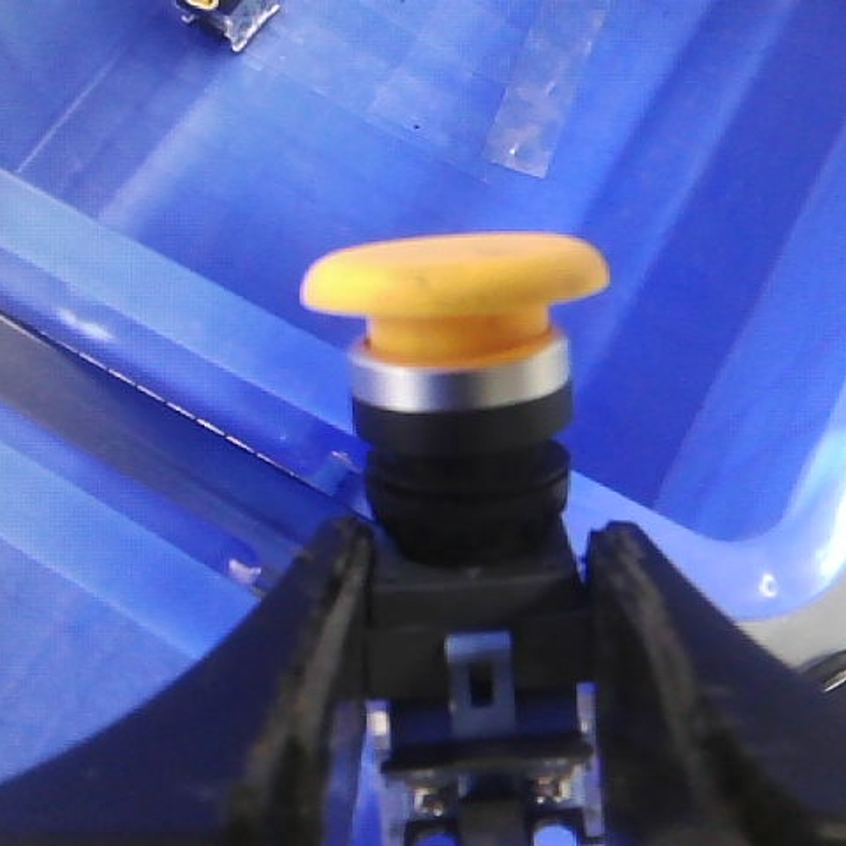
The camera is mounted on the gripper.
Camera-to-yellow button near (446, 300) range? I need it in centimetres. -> 10.3
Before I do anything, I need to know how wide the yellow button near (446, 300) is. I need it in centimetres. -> 1.7
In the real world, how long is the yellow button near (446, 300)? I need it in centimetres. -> 3.5
